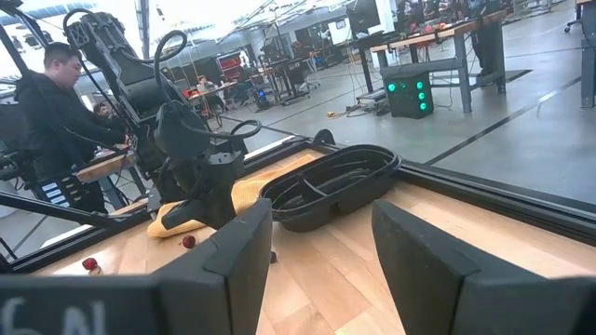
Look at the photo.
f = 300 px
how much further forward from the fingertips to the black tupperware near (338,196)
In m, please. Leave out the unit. 0.289
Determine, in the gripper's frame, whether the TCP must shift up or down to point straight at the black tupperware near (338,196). down
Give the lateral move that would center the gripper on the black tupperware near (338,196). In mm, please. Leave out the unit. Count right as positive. +47
